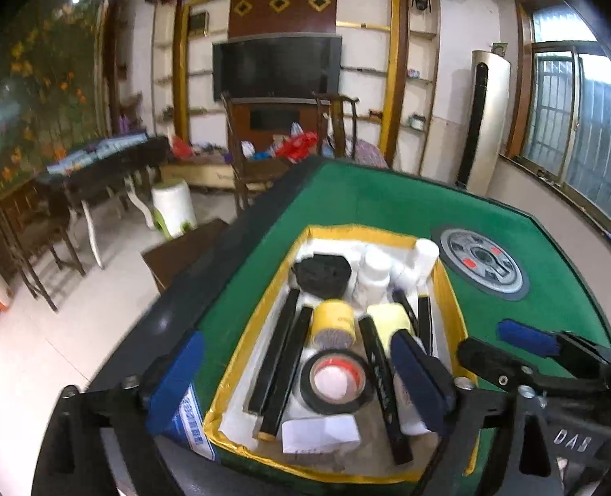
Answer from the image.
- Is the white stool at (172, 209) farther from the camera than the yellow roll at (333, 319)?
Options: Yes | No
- Yes
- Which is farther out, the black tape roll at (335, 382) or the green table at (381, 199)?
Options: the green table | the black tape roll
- the green table
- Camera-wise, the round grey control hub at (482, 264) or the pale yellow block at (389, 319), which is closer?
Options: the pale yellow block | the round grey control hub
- the pale yellow block
